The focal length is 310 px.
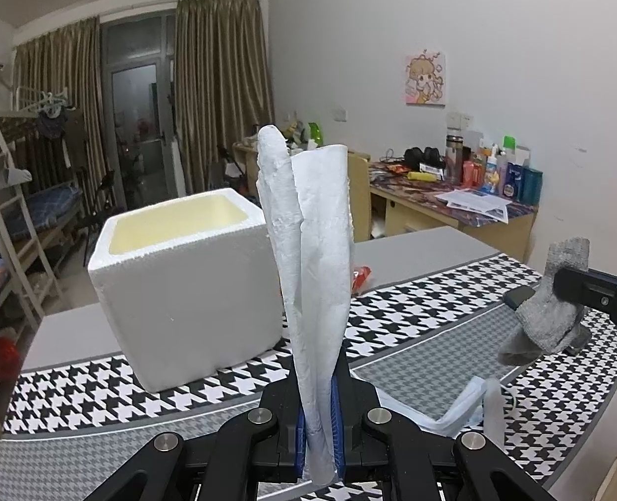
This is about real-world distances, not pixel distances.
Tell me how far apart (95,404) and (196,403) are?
132mm

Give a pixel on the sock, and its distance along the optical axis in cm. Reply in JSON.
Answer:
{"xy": [547, 309], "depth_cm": 13.6}

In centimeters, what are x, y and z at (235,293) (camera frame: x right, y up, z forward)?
(-7.0, -4.0, 28.5)

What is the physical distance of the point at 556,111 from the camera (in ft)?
2.613

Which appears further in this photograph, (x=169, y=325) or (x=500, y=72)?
(x=500, y=72)

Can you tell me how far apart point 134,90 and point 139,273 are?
3890 mm

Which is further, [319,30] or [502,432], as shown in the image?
[319,30]

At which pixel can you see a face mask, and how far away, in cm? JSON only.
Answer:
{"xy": [463, 409], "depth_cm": 19.9}

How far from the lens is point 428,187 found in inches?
43.21

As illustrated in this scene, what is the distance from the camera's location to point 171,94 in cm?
312.6

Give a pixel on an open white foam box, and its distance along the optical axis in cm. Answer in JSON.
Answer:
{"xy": [182, 279], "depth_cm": 25.1}

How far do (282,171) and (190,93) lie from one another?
3.796m

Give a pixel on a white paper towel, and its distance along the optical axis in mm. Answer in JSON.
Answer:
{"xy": [315, 248], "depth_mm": 103}

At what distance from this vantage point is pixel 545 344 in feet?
0.413

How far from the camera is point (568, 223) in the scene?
86.4cm

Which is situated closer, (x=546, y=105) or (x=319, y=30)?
(x=546, y=105)

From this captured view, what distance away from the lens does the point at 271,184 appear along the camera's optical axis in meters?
0.079

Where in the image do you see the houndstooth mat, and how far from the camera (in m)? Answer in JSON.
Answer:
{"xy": [414, 309], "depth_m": 0.410}

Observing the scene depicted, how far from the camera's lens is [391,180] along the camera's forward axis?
118.9cm

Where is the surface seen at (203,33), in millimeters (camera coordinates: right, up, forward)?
(-1255, 2628, 2822)

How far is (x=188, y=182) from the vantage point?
3.452 meters

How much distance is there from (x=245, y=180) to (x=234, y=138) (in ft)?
2.733
